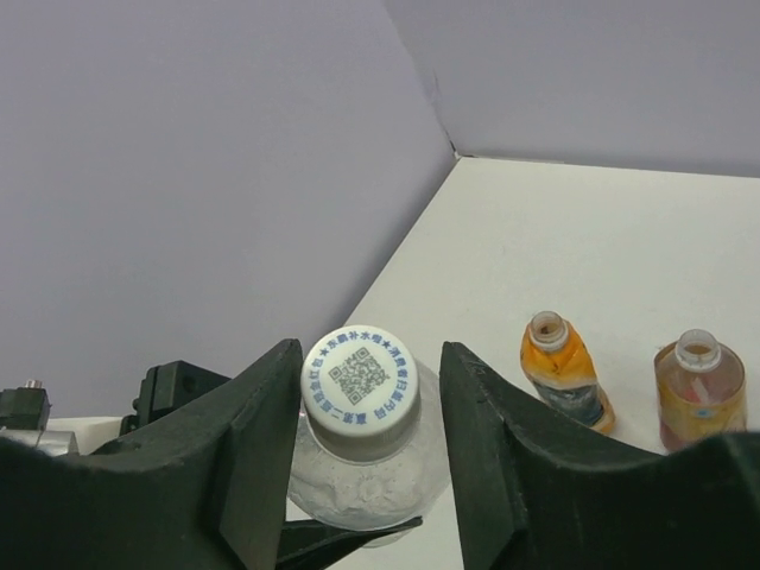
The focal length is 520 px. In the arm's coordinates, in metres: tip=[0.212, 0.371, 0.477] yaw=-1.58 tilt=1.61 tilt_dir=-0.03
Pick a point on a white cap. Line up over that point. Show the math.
White cap: at (360, 371)
Going straight down, the gripper lands at: (369, 347)
Error right in the picture ≈ 0.004 m
Error up in the picture ≈ -0.016 m
Picture right, in the arm's axes = (cos(yaw), sin(yaw)) = (cos(-1.58), sin(-1.58)) = (-0.009, -1.000)
Picture up, in the arm's axes = (-sin(yaw), cos(yaw)) = (1.000, -0.009)
Move = error right × picture right + error up × picture up = 0.004 × (-0.009, -1.000) + (-0.016) × (1.000, -0.009) = (-0.016, -0.004) m
Target = tip + move = (0.212, 0.371) + (-0.016, -0.004) = (0.196, 0.367) m
Distance to move = √((-0.016)² + (-0.004)²) = 0.016 m
Lined up already (within 0.02 m)? 0.016 < 0.02, so yes
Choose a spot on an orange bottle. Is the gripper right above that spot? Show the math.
Orange bottle: at (556, 362)
Going straight down, the gripper lands at: (369, 347)
Error right in the picture ≈ 0.024 m
Error up in the picture ≈ 0.156 m (measured in the arm's xy plane; from this camera angle, the point appears below the landing spot)
Picture right, in the arm's axes = (cos(yaw), sin(yaw)) = (cos(-1.58), sin(-1.58)) = (-0.009, -1.000)
Picture up, in the arm's axes = (-sin(yaw), cos(yaw)) = (1.000, -0.009)
Move = error right × picture right + error up × picture up = 0.024 × (-0.009, -1.000) + 0.156 × (1.000, -0.009) = (0.156, -0.025) m
Target = tip + move = (0.212, 0.371) + (0.156, -0.025) = (0.368, 0.346) m
Distance to move = √(0.156² + (-0.025)²) = 0.158 m
Lined up (within 0.02 m)? 0.158 ≥ 0.02, so no
